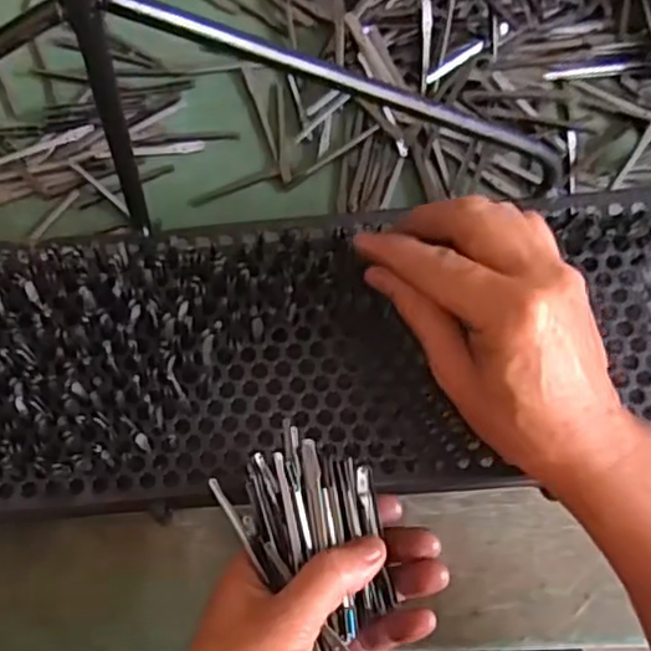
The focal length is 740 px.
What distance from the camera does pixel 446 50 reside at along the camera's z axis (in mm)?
507

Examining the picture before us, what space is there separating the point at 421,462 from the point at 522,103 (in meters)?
0.26

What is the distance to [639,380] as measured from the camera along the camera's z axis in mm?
396

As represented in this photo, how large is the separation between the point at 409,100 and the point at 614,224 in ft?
0.48

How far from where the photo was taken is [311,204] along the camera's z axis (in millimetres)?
476

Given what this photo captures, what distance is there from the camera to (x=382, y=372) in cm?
37.7

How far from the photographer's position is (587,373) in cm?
31.3

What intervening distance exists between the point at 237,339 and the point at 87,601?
0.561 ft

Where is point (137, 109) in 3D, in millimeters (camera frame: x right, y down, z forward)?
(-121, -130, 477)

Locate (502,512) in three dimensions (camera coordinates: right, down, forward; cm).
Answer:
(9.8, 10.9, 42.8)

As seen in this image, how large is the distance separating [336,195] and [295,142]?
0.04 meters

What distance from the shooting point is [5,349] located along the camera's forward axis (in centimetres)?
34.1

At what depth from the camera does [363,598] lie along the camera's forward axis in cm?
31.4

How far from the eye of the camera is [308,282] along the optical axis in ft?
1.26

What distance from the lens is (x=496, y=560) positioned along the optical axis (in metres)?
0.42

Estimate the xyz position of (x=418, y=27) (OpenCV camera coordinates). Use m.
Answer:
(0.050, -0.175, 0.508)

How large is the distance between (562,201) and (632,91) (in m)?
0.14

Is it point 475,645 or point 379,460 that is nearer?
point 379,460

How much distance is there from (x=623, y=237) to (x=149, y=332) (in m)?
0.24
